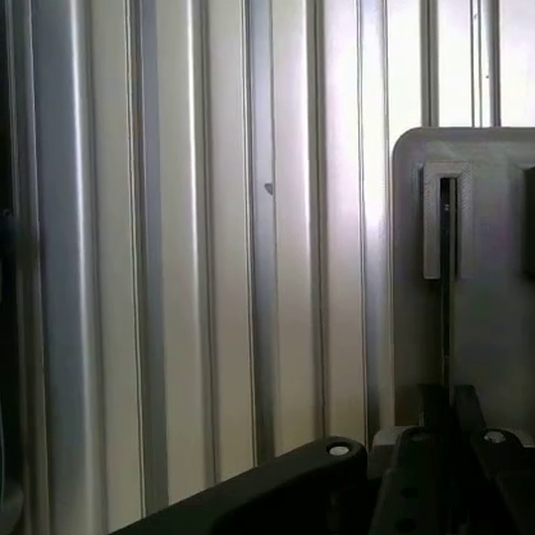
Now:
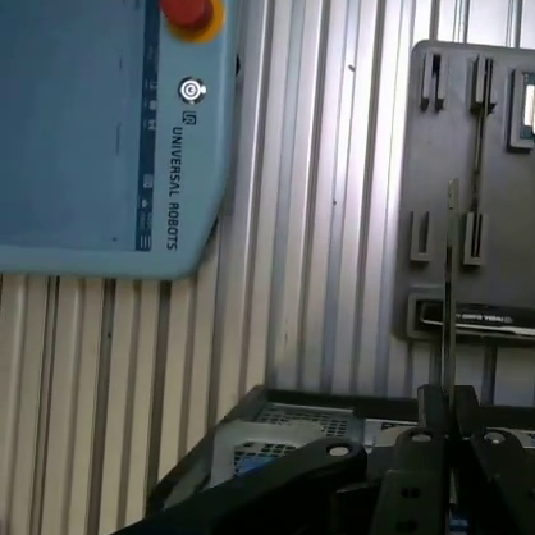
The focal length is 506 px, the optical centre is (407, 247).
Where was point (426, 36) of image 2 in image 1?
[416, 112]
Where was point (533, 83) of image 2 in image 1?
out of view
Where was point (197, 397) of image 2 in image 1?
out of view
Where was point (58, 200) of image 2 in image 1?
out of view
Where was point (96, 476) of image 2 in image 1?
out of view
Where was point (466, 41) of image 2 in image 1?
[500, 118]
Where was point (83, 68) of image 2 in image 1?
out of view
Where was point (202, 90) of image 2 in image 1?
out of view
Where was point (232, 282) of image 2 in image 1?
out of view
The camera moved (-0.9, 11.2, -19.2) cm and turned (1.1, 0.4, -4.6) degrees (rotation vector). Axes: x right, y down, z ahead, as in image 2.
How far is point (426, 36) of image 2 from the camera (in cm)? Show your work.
In image 1: (416, 112)
Lens distortion: small
Corrected for the turn = (416, 112) rotated by (-1.1, -0.4, 4.6) degrees = (423, 123)
Disparity in y = 123 - 36 = 87 px
Pixels from centre = 123 - 247 = -124 px
Depth = (focal length * move down - pixels from centre * move ahead) / disparity = (506 * 11.2 - (-124) * (-19.2)) / 87 = (5667.2 - 2380.8) / 87 = 3286.4 / 87 = 37.8 cm
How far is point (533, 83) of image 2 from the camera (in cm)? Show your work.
In image 1: out of view, so can't triangulate
Depth by eye ≈ 35.2 cm
